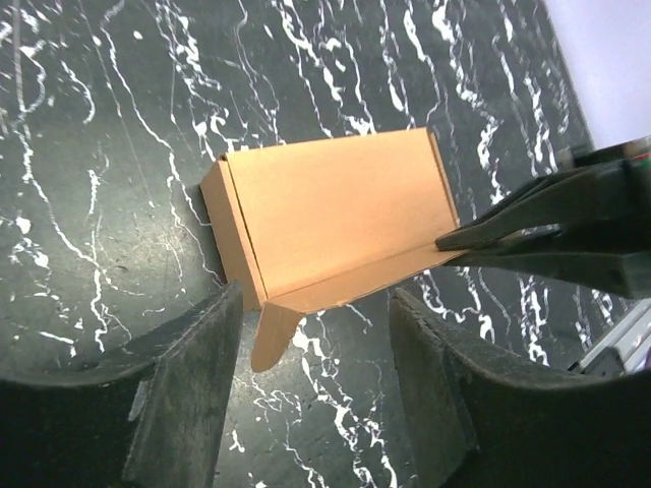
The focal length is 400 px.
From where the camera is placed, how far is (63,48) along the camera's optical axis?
0.805ft

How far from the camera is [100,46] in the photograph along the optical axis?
25.6cm

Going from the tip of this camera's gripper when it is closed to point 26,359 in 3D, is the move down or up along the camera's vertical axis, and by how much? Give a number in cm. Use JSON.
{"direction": "down", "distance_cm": 4.2}

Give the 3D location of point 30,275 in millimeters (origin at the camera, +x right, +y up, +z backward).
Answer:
(-161, -16, -220)

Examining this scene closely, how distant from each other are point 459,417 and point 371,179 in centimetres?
22.9

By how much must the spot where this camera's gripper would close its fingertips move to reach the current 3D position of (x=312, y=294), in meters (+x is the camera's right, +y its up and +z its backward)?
(-0.001, -0.007, -0.070)

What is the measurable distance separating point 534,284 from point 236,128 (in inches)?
14.23

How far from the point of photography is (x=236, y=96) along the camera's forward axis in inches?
11.75

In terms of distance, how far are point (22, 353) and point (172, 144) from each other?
0.152 m

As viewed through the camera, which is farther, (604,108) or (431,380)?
(604,108)

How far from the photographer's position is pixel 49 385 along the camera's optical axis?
1.65 inches

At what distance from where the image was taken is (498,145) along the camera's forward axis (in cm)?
45.0

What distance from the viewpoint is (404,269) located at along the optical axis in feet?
0.760

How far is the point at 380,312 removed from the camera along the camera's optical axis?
334 millimetres

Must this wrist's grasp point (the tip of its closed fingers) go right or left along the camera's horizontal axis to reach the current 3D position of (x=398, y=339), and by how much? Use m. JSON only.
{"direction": "right", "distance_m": 0.026}

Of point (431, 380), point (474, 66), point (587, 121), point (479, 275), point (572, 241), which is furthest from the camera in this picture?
point (587, 121)

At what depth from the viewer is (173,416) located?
7.6cm

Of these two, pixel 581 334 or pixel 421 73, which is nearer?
pixel 421 73

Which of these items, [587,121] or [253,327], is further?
[587,121]

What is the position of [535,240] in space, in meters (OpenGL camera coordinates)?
(0.126, 0.004, -0.229)

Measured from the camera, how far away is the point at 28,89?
23.3 cm

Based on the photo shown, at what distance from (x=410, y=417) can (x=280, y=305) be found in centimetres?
10.4

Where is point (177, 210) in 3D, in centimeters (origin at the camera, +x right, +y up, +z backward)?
(-9.4, 2.4, -26.5)

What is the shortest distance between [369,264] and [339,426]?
12.7 cm

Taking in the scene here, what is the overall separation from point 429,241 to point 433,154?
2.79 inches

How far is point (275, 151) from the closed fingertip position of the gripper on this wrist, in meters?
0.127

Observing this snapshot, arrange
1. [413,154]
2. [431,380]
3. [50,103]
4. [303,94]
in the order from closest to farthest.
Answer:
1. [431,380]
2. [50,103]
3. [413,154]
4. [303,94]
